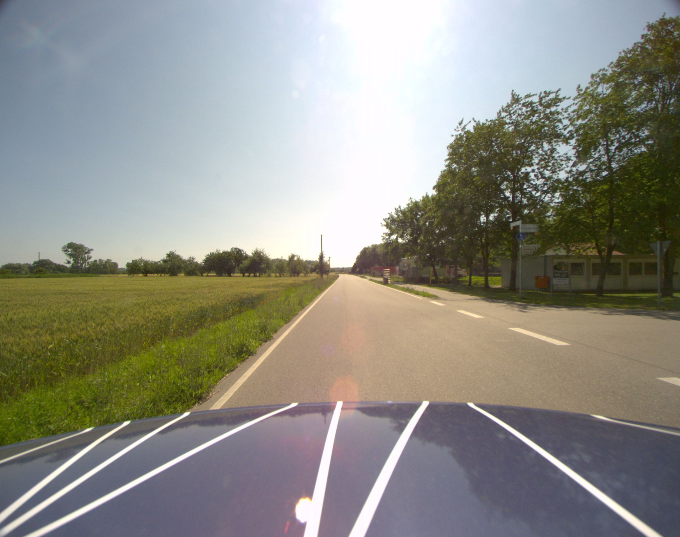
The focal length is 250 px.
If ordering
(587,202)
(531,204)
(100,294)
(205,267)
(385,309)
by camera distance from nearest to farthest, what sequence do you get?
(385,309) < (587,202) < (100,294) < (531,204) < (205,267)

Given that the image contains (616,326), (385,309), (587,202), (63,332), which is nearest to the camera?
(63,332)

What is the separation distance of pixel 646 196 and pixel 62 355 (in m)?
22.0

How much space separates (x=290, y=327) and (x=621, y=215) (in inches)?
671

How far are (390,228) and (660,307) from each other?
32083 millimetres

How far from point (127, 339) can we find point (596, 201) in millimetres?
22443

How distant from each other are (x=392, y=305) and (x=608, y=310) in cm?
840

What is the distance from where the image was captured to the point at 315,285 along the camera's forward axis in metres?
20.6

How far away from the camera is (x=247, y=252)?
7885cm

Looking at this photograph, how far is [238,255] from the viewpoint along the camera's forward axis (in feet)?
248

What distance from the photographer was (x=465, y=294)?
16604 mm

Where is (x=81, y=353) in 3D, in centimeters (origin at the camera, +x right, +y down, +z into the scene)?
(-419, 138, 409)

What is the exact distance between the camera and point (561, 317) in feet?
27.8

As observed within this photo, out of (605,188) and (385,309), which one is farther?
(605,188)

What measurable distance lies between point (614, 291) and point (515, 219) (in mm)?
10295

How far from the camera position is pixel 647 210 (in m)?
12.1

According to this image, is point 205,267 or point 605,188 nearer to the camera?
point 605,188

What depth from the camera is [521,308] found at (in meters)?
10.8

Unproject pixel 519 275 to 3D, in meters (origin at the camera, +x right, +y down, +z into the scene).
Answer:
(16.86, 0.69, 23.85)

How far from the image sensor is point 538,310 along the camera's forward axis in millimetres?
10213

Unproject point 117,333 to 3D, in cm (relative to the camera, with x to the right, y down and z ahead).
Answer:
(-445, 131, 505)

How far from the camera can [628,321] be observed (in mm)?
7633

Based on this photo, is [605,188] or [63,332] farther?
[605,188]
